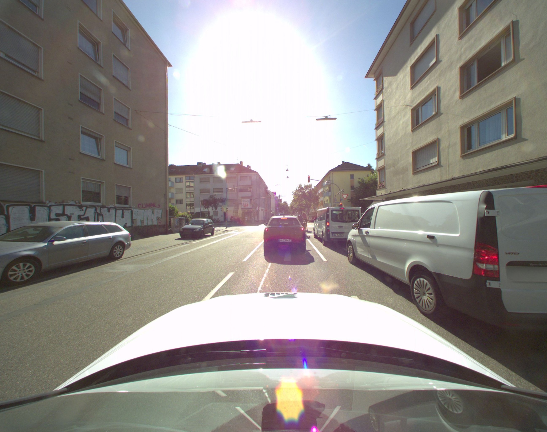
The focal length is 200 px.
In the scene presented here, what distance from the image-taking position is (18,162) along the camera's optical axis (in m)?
8.39

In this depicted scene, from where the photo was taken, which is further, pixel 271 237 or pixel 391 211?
pixel 271 237

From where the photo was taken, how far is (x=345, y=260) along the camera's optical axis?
22.7ft

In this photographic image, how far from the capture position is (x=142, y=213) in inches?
609

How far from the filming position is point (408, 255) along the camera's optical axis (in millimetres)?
3482

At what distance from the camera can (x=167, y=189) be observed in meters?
18.4

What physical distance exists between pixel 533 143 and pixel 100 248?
1515cm

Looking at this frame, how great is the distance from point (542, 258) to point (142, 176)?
19.0 metres

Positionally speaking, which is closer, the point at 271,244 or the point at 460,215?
the point at 460,215

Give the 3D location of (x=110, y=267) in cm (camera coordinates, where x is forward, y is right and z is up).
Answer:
(667, -545, -170)

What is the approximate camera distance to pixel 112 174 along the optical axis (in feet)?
42.2

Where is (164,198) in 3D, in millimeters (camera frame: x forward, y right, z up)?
(18271, -10039, 1404)

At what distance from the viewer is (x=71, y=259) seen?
6162mm

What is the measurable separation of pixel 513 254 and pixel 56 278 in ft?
30.6

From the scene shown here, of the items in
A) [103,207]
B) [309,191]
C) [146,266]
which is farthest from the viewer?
[309,191]

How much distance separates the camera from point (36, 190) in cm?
904

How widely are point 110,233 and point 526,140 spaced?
49.8 ft

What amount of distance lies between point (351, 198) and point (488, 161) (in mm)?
38127

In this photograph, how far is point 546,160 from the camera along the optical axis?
5895mm

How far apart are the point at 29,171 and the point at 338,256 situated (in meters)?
13.4

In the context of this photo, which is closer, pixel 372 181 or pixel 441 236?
pixel 441 236

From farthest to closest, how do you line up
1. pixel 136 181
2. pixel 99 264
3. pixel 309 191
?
pixel 309 191, pixel 136 181, pixel 99 264

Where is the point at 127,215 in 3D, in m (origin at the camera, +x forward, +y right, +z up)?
(14.05, -10.25, -0.05)
